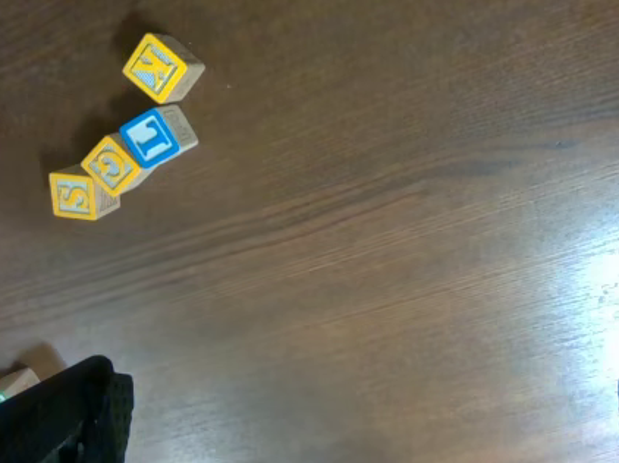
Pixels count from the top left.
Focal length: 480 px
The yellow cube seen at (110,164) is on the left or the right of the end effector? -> Left
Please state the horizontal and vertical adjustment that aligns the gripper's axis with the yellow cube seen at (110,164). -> Left by 15.8 cm / down by 2.8 cm
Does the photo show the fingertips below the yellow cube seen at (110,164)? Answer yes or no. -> Yes
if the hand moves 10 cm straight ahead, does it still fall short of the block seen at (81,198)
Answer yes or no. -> Yes
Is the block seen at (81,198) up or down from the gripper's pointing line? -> Down
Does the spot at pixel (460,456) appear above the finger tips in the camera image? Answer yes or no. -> No
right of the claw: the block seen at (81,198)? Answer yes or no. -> No
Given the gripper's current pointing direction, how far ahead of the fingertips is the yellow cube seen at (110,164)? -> 21.9 cm
